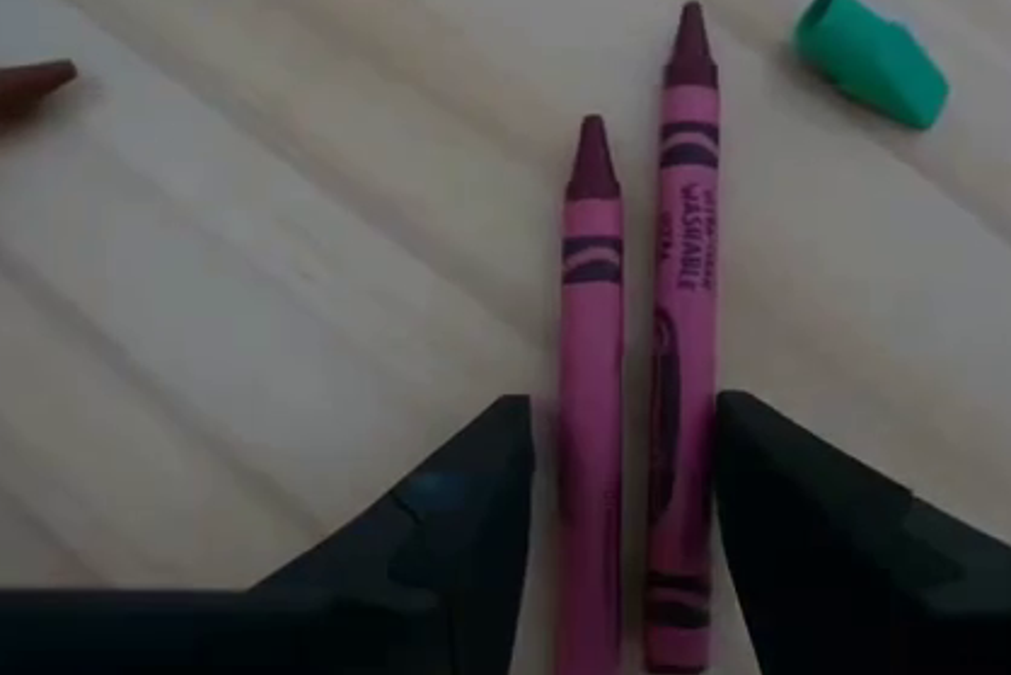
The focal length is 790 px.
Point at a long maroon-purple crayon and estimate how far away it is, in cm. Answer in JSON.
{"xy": [690, 107], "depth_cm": 10.3}
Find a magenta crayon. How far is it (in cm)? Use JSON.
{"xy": [593, 202], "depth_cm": 10.0}
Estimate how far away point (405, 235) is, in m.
0.107
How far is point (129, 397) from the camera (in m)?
0.104
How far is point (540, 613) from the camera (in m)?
0.101
